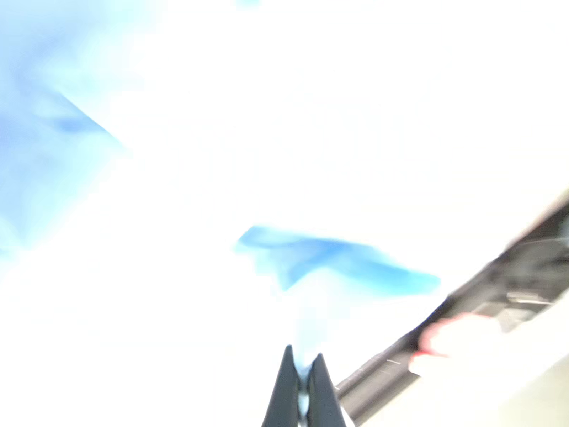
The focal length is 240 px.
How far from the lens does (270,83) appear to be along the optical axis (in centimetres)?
19.0

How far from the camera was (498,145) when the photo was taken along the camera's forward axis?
0.668 ft

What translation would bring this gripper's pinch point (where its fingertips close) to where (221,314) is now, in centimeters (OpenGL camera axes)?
(-6.1, -3.3, -12.6)

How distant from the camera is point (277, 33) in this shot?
0.185 m

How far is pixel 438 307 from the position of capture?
0.223 m

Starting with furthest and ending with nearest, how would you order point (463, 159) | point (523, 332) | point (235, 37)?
1. point (523, 332)
2. point (463, 159)
3. point (235, 37)

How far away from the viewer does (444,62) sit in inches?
7.58

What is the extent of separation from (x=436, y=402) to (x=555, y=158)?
0.253 metres

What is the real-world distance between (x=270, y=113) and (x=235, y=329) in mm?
180

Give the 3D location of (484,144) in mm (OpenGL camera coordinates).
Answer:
(179, 57, -203)

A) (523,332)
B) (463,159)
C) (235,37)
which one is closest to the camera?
(235,37)

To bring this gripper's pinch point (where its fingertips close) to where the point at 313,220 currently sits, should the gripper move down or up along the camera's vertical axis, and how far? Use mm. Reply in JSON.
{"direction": "up", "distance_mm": 47}

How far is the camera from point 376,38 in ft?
0.620

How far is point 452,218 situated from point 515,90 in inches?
4.51

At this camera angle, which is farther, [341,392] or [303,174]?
[341,392]

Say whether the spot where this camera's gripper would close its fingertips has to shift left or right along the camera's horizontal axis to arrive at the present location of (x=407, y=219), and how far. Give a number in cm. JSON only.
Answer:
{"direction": "right", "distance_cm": 10.7}

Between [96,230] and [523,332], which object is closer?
[96,230]

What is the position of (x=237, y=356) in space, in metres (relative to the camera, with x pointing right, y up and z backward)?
(-0.043, -0.126, -0.226)

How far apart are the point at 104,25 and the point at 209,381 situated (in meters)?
0.285

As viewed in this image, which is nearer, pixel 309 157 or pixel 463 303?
pixel 309 157

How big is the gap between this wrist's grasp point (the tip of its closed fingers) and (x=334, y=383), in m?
0.181

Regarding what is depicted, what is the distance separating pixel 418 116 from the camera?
0.198 meters

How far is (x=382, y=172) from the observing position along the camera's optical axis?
204mm

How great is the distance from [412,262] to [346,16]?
202 millimetres

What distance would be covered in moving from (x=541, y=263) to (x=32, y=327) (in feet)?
1.504

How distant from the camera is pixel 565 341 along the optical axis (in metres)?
0.231

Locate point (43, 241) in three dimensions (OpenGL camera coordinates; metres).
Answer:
(-0.193, -0.021, -0.205)
